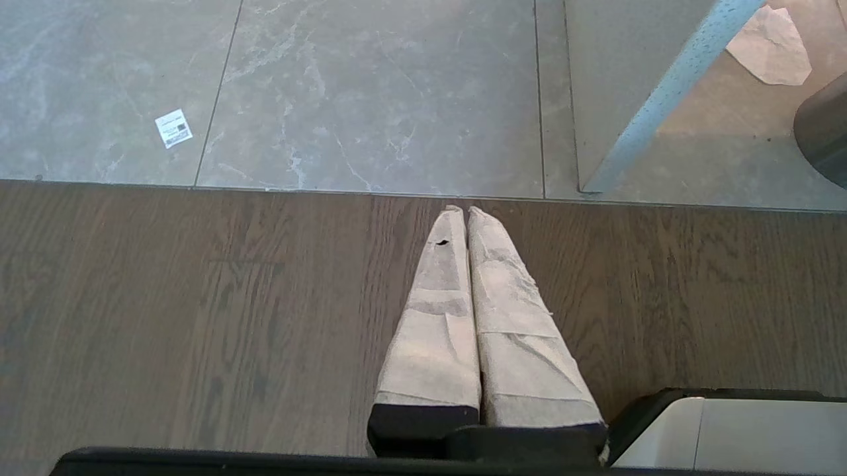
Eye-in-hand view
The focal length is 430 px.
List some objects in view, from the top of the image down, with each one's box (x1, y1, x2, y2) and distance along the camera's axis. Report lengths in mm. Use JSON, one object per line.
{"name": "crumpled paper", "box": [727, 5, 812, 85], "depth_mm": 864}
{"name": "white paper label", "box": [156, 109, 193, 149], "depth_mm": 824}

